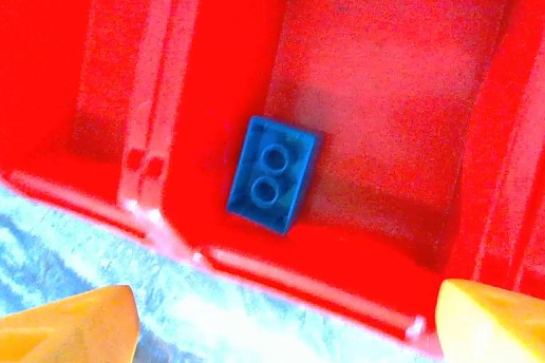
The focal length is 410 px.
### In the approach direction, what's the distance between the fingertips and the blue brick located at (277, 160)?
~10.0 centimeters

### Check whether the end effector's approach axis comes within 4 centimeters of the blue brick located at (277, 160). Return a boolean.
True

